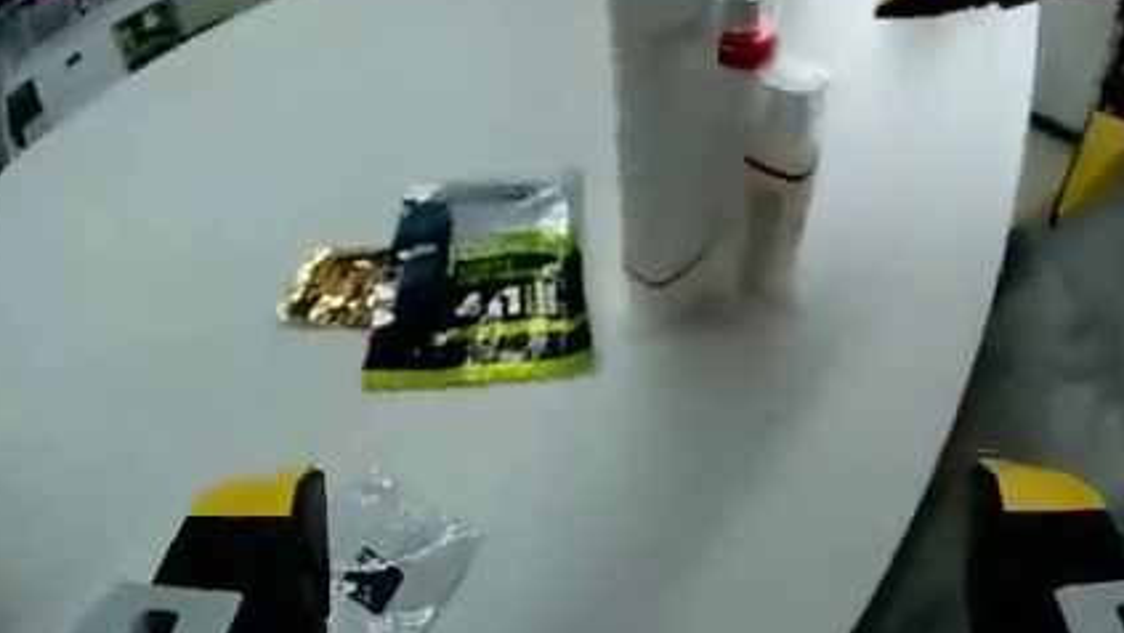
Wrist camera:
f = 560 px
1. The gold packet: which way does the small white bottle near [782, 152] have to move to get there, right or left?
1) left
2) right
1)
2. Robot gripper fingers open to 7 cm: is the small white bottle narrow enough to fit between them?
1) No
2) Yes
2)
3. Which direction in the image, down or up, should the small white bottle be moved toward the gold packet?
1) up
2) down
2)
